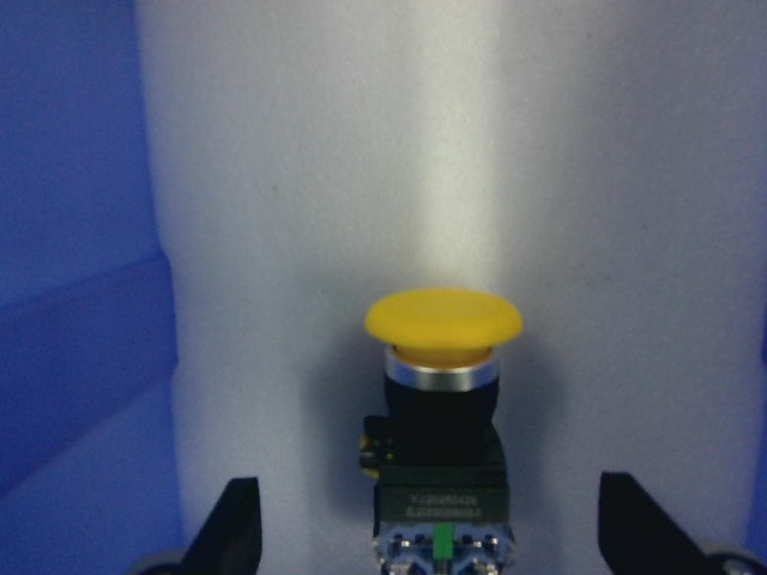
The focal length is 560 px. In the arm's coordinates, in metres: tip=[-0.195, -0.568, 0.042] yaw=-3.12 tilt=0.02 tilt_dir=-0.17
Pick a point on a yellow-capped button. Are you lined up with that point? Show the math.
Yellow-capped button: pixel (438, 328)
Going straight down, the gripper lands at: (426, 488)
Gap right in the image ≈ 0.002 m
Gap up in the image ≈ 0.050 m
Image right, in the arm's axes = (cos(yaw), sin(yaw)) = (cos(-3.12), sin(-3.12)) = (-1.000, -0.022)
Image up, in the arm's axes = (-sin(yaw), cos(yaw)) = (0.022, -1.000)
Move = gap right × image right + gap up × image up = 0.002 × (-1.000, -0.022) + 0.050 × (0.022, -1.000) = (-0.001, -0.050) m
Target = tip + move = (-0.195, -0.568) + (-0.001, -0.050) = (-0.196, -0.618) m
Distance to move = √((-0.001)² + (-0.050)²) = 0.050 m
Lined up (within 0.02 m)? 0.050 ≥ 0.02, so no
